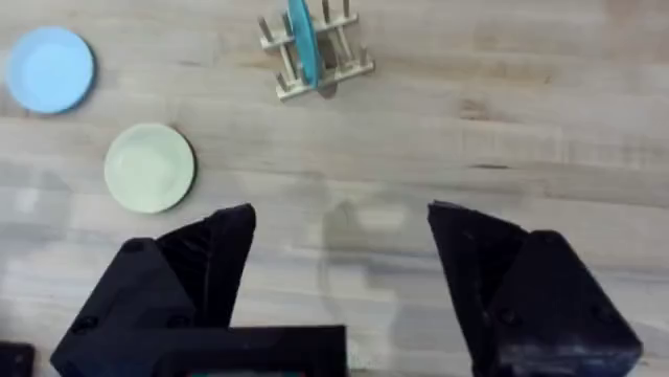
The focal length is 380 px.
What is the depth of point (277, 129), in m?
0.489
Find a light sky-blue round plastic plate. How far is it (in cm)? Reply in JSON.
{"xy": [52, 67], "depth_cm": 49.9}
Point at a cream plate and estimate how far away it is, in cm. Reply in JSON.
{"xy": [150, 161], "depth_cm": 49.1}
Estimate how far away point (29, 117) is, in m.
0.500
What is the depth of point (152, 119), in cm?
49.5
